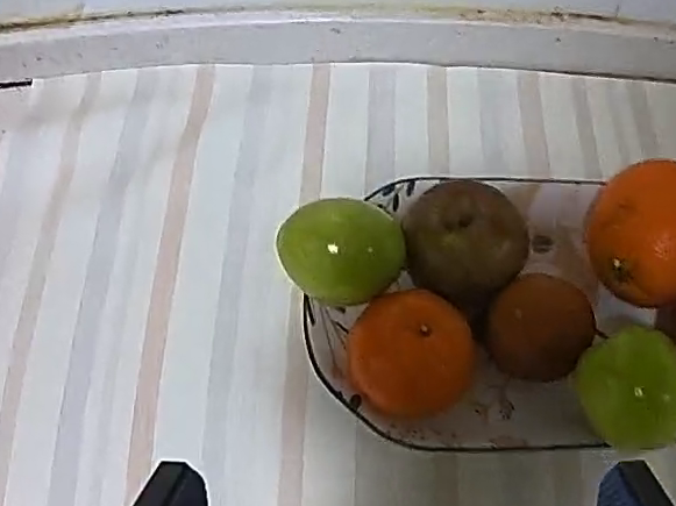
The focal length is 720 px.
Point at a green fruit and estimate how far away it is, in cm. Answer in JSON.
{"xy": [338, 246], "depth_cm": 33.7}
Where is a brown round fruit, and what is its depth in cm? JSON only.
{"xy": [539, 329], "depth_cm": 34.0}
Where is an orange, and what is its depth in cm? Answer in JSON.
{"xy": [655, 220], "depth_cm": 34.5}
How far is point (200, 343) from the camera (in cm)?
38.6
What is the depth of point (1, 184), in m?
0.43
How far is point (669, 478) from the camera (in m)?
0.36
